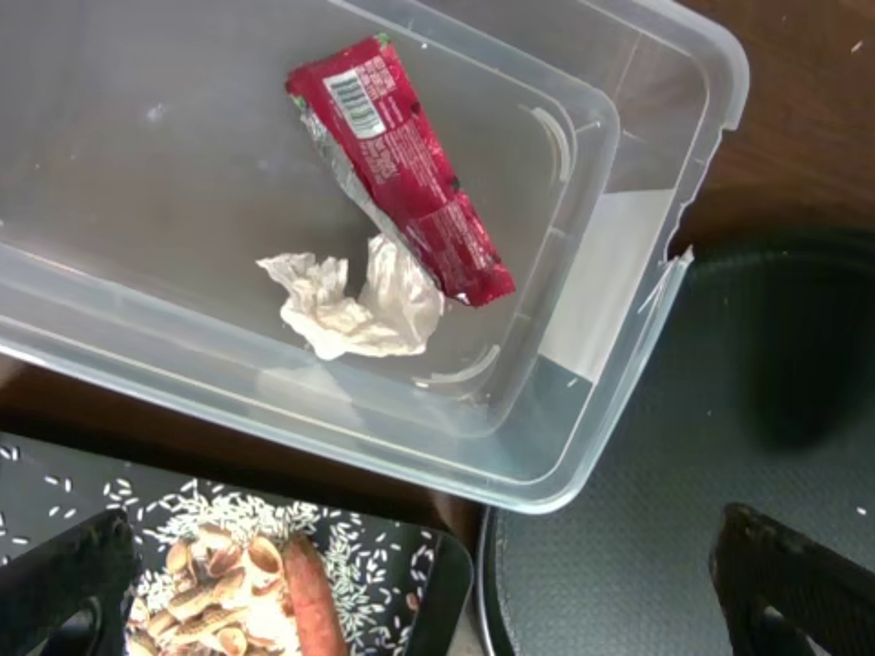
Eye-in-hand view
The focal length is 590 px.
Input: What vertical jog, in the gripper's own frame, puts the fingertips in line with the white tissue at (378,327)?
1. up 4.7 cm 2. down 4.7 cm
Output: 2. down 4.7 cm
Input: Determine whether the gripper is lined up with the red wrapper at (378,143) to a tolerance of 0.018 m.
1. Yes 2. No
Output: 2. No
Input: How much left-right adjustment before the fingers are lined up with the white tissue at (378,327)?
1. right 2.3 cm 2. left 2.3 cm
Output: 2. left 2.3 cm
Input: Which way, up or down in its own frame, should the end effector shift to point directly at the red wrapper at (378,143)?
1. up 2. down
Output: 1. up
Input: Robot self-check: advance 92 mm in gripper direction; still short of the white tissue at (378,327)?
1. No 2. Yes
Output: 2. Yes
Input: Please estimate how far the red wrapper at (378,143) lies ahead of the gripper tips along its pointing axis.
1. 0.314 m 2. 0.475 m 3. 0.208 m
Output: 3. 0.208 m
